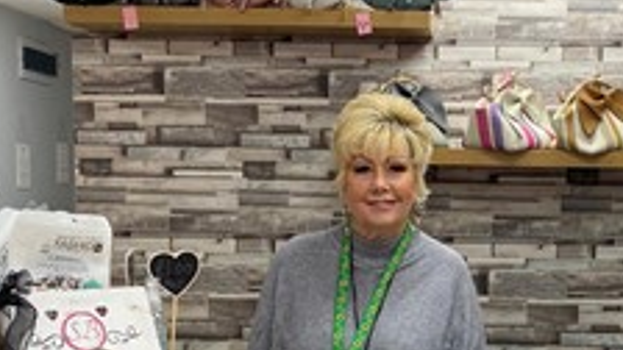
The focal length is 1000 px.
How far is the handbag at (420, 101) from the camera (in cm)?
396.5
